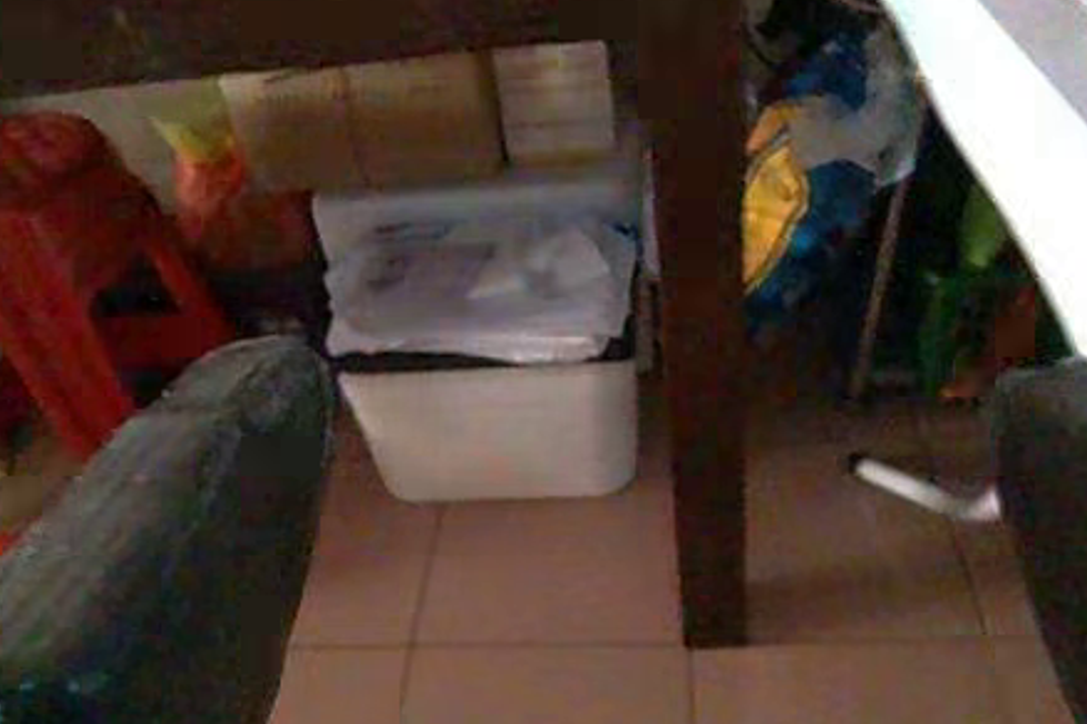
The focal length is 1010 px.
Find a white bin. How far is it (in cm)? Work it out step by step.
Pixel: (539, 430)
Edges: (368, 439), (636, 425)
Apparent size = √((636 − 368)² + (439 − 425)²) = 268 px
Actual size ≈ 28.8 cm
Distance from the camera = focal length × actual size / apparent size = 1010 × 28.8 / 268 = 108.5 cm
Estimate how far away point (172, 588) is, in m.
0.06
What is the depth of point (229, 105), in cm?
109.9
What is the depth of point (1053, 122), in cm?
24.7
